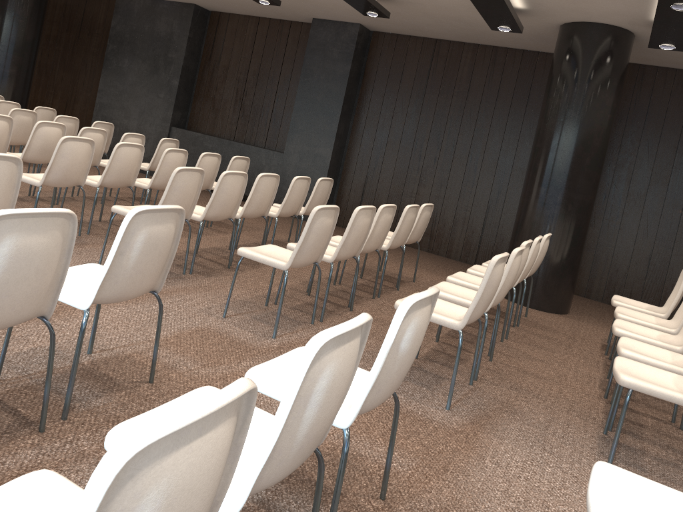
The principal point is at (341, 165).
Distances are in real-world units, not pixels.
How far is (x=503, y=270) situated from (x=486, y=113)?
5283 mm

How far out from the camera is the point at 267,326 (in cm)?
397

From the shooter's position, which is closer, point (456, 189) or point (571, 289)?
point (571, 289)

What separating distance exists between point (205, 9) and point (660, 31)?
768cm

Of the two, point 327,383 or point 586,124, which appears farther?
point 586,124

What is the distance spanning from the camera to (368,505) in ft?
7.31

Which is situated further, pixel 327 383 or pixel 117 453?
pixel 327 383

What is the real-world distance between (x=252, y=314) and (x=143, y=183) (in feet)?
8.74

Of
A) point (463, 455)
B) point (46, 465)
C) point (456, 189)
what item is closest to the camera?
point (46, 465)

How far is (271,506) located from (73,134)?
6799 millimetres

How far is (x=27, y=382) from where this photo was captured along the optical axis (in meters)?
2.57

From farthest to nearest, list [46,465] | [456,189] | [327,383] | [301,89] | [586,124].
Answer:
[301,89] → [456,189] → [586,124] → [46,465] → [327,383]

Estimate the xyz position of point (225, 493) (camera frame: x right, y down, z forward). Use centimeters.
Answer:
(-22, 62, 111)

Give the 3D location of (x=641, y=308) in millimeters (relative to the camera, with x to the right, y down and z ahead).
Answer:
(2681, 1272, 5215)

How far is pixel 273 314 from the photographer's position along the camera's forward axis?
425 cm

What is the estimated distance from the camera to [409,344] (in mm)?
1929

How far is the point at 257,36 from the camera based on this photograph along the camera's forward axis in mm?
10173

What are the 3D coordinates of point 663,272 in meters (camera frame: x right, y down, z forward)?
(4.07, 1.35, 7.38)

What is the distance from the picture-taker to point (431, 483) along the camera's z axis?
2.47 m

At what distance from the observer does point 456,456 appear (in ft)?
9.02

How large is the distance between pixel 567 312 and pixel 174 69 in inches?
296

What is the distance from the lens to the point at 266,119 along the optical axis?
32.8 feet

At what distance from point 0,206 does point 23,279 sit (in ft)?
4.50
